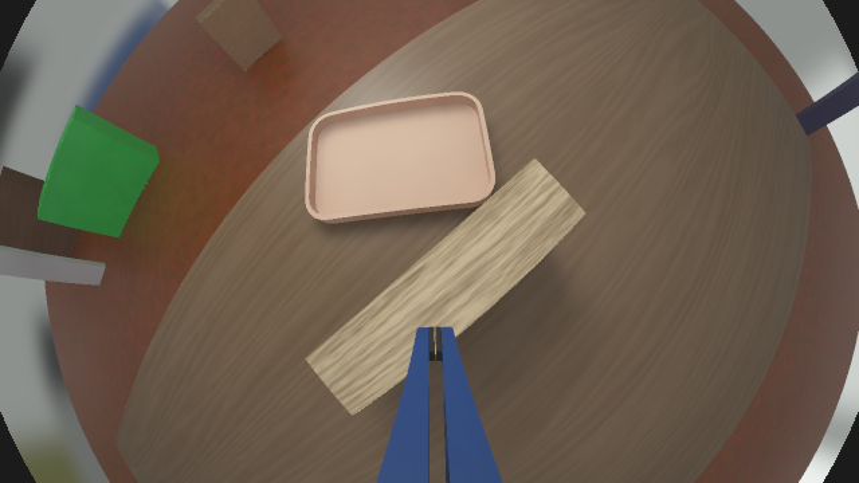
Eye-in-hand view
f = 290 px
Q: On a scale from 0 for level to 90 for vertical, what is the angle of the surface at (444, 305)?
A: roughly 0°
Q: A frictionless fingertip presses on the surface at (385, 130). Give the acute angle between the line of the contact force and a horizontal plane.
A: roughly 90°
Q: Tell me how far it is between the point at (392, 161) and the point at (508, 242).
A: roughly 175 millimeters
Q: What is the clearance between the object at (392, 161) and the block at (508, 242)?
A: roughly 15 millimeters
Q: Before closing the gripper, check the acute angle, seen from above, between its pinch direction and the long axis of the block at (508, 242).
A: roughly 40°
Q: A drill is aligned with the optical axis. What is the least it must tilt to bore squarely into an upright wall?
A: roughly 80°
